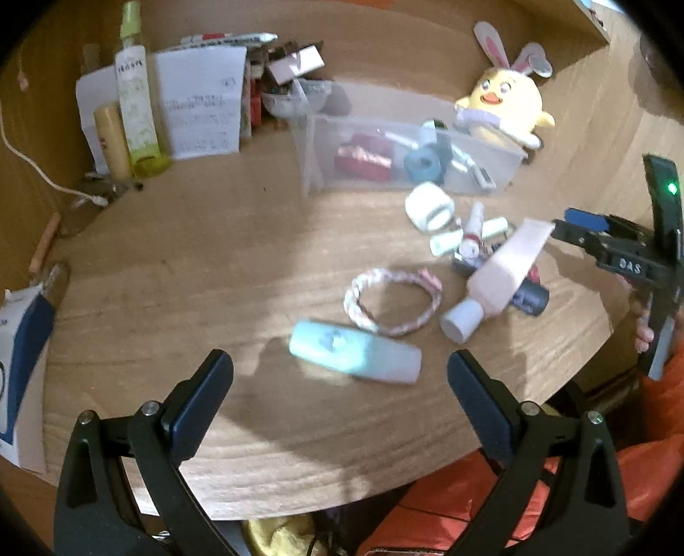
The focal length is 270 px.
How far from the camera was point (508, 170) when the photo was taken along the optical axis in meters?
0.26

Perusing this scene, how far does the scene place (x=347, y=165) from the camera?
220 mm

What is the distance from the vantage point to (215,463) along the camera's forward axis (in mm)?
100

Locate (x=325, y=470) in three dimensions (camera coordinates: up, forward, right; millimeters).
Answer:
(-96, 107, -8)

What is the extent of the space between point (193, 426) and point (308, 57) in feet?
1.32

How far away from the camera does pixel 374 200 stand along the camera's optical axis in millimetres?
245

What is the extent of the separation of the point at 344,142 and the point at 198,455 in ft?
0.78

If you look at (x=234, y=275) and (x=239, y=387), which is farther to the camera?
(x=234, y=275)

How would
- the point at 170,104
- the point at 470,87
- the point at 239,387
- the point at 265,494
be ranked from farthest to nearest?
1. the point at 470,87
2. the point at 170,104
3. the point at 239,387
4. the point at 265,494

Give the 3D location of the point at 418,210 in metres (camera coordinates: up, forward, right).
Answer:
(0.055, 0.206, 0.063)

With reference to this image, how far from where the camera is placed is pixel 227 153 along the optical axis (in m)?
0.28

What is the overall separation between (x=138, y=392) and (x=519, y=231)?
30.2 cm

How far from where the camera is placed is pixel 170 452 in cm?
5.1

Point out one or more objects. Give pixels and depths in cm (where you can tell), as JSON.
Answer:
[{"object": "clear plastic bin", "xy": [314, 140]}, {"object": "white cable", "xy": [33, 161]}, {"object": "mint tube", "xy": [354, 350], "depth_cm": 13.5}, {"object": "red packet", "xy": [362, 157], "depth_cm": 21.6}, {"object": "braided hair tie", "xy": [392, 301]}, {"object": "white tape roll", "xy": [430, 207], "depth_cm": 20.0}]

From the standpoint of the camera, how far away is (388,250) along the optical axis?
0.674ft

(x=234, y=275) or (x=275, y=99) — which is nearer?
(x=234, y=275)

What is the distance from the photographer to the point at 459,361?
0.310ft

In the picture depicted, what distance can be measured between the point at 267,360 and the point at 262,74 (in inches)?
14.06
